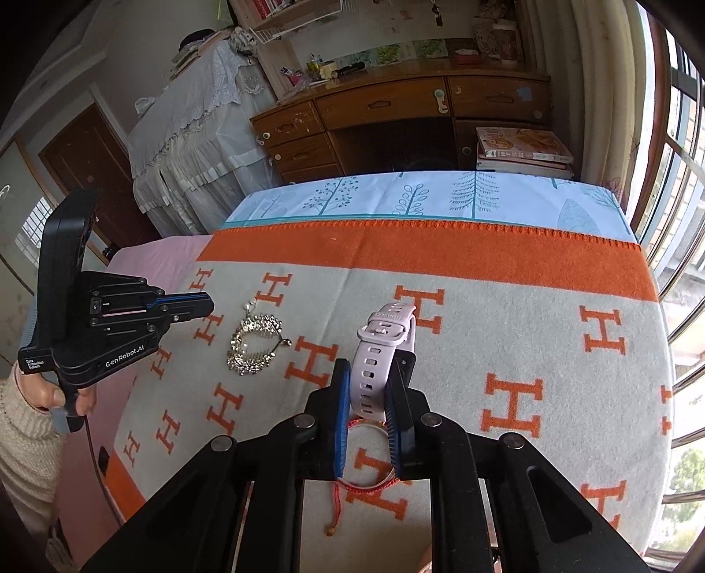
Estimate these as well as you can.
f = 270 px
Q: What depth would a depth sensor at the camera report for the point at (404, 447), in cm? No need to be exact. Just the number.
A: 7
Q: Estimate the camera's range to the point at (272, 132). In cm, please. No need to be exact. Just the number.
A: 111
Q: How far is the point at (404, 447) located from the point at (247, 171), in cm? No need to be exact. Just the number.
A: 154
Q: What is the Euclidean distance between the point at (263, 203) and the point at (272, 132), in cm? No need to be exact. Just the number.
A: 90
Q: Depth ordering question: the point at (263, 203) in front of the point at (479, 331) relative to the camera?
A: No
